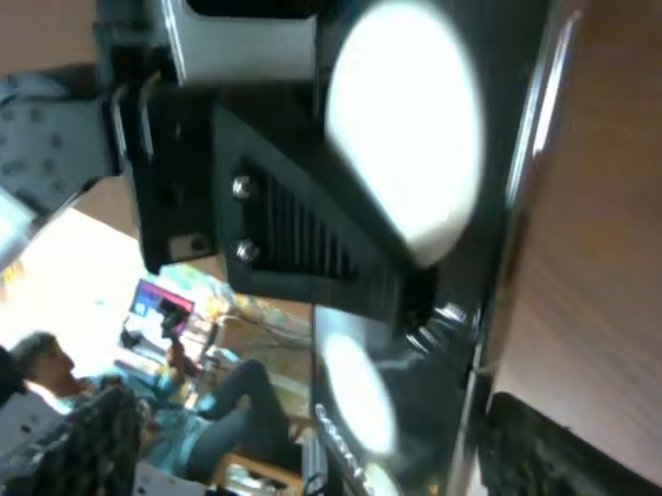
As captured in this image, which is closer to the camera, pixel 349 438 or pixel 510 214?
pixel 510 214

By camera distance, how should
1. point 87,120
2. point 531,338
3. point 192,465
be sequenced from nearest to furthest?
point 87,120 → point 531,338 → point 192,465

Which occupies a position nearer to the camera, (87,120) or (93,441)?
(93,441)

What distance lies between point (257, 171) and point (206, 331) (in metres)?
2.408

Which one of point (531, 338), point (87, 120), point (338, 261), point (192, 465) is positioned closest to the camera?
point (338, 261)

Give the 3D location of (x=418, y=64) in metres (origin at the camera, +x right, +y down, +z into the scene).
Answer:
(0.016, -0.034, 0.083)

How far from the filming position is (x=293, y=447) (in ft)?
5.573

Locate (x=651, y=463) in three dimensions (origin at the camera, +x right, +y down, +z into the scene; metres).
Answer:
(0.169, 0.114, 0.241)

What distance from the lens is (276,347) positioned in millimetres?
2336

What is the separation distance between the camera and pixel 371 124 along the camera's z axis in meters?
0.098

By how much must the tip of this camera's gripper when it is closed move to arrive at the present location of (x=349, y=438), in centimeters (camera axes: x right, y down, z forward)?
(1.0, 2.6, 4.7)

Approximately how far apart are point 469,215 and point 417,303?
23 millimetres

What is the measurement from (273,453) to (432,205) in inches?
69.47

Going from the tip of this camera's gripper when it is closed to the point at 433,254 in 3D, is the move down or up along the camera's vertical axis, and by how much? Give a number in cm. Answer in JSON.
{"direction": "up", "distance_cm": 3.3}

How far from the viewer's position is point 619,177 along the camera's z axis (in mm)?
346

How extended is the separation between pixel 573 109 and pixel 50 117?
43.8 centimetres

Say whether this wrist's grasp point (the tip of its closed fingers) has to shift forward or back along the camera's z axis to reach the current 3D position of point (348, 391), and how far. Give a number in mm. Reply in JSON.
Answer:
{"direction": "forward", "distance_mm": 40}

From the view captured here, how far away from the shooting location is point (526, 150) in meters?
0.069

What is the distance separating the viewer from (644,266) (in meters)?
0.294

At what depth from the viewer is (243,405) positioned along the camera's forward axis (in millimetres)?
1723

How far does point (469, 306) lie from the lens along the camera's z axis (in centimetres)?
8.5

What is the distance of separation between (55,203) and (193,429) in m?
1.729

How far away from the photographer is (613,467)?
0.065 m

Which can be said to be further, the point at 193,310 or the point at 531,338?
the point at 193,310

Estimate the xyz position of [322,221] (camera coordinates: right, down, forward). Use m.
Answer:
(-0.002, -0.007, 0.109)

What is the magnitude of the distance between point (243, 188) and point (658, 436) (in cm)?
26.0

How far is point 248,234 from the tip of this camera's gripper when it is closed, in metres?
0.056
